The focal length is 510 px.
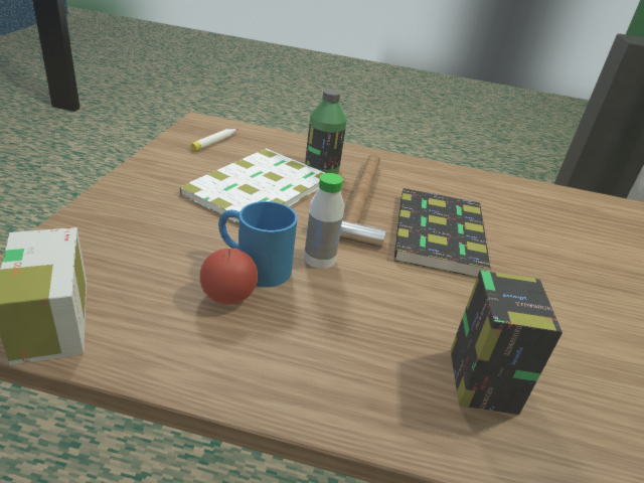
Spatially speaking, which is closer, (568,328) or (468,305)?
(468,305)

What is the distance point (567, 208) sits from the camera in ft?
3.119

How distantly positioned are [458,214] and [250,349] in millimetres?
439

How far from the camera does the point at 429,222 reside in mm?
809

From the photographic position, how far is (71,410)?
4.631 feet

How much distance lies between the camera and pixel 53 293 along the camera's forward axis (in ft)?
1.614

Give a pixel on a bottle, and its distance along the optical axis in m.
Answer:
[324,222], 0.668 m

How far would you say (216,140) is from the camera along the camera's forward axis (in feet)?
3.273

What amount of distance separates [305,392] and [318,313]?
124mm

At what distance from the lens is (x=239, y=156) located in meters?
0.970

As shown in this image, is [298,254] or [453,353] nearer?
[453,353]

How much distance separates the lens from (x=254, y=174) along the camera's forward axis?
2.905 feet

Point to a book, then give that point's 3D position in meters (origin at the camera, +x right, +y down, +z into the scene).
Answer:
(441, 233), at (0.183, -0.012, 0.785)

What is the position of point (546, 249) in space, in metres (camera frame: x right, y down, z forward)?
(0.362, 0.012, 0.824)

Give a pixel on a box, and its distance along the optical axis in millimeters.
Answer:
[42,296], 487 millimeters

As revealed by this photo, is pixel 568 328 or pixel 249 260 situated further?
pixel 568 328

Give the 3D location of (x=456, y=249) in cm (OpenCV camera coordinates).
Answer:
(19.8, 1.1, 75.5)

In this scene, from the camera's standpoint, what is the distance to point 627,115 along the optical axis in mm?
1867

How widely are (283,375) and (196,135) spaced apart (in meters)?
0.633

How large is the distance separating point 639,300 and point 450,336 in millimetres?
321
